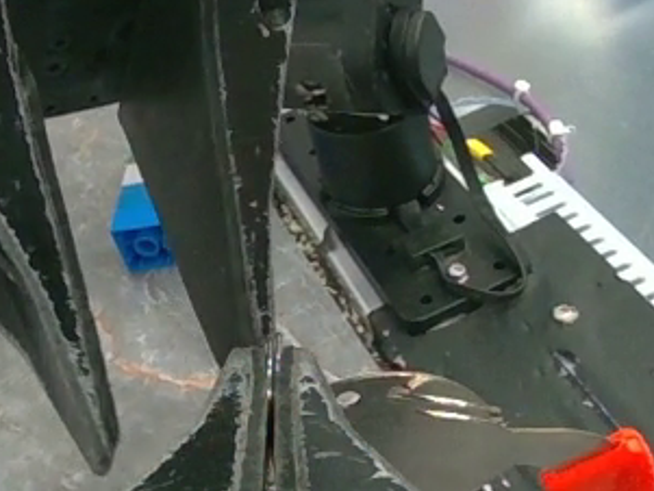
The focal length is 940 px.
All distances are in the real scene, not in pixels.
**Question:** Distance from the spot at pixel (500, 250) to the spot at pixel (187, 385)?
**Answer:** 16.5 cm.

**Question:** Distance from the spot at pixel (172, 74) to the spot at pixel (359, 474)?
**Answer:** 10.4 cm.

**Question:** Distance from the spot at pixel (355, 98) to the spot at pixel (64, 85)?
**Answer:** 23.8 cm.

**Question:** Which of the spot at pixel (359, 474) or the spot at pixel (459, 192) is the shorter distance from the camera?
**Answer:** The spot at pixel (359, 474).

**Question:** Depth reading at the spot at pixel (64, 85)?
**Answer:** 19.6 cm.

